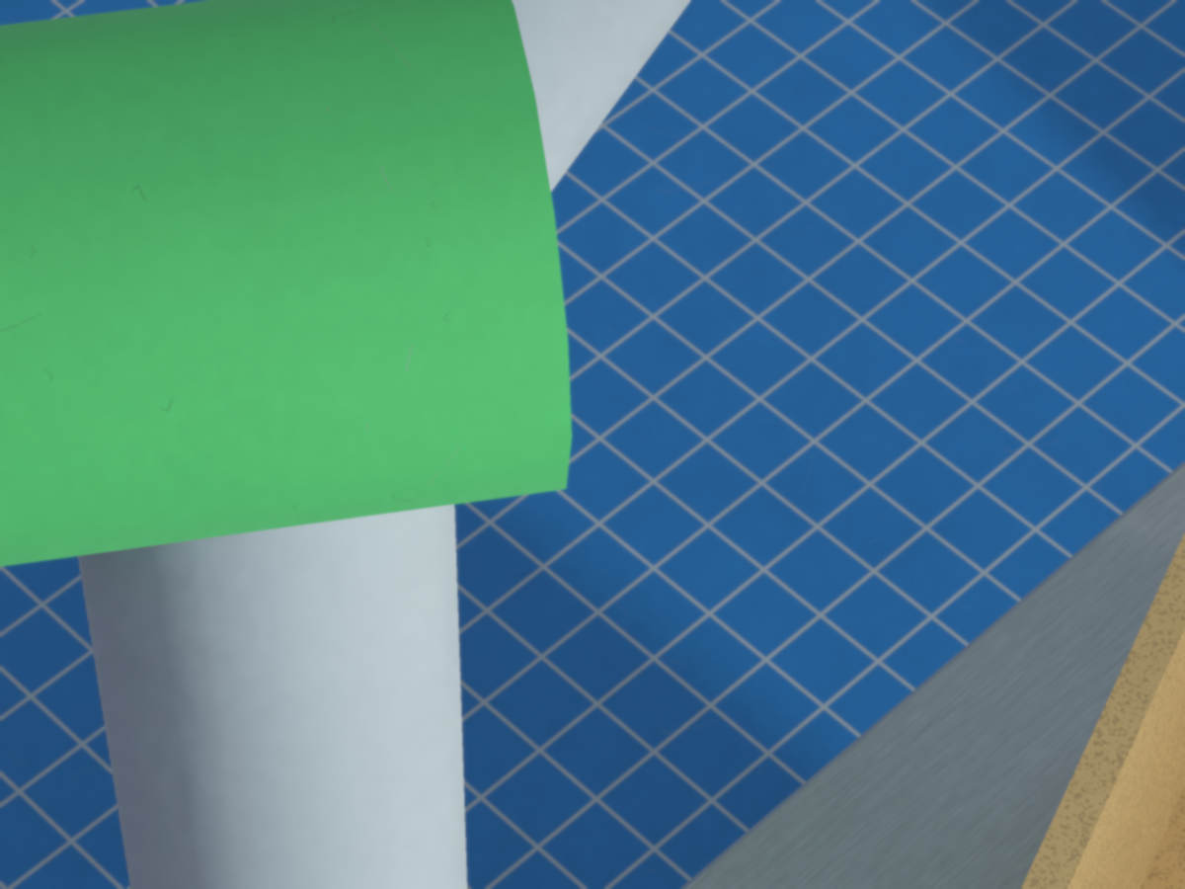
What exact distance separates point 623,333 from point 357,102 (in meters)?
1.537

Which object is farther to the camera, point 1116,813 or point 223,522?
point 1116,813

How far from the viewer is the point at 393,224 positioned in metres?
0.601

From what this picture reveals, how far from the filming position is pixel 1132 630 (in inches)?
46.88

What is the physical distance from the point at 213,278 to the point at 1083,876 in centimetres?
42.8

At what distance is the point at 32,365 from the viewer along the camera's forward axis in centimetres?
59.6

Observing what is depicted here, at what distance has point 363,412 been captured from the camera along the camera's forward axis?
610mm

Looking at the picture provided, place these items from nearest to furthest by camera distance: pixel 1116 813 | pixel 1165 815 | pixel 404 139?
pixel 404 139 < pixel 1116 813 < pixel 1165 815

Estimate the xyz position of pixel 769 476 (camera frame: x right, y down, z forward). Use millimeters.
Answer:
(98, 18, 2079)

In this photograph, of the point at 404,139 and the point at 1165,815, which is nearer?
the point at 404,139

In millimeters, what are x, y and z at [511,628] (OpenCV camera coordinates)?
(-43, 98, 2013)

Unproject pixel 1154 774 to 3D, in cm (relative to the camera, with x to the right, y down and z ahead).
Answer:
(15.6, 9.1, 104.5)

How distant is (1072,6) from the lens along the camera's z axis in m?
2.309

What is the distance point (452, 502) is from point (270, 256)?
0.202 feet

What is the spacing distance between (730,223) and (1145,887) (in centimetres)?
110.1

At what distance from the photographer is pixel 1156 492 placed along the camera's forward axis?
122.5cm

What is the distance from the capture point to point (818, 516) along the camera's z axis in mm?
2062

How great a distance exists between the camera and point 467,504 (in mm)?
2065

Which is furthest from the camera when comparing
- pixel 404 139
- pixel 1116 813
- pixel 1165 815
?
pixel 1165 815

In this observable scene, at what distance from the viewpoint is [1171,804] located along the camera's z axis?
112.9cm

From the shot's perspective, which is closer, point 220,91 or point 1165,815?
point 220,91

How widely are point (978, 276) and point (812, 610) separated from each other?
0.854ft

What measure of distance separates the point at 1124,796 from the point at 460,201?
435 mm
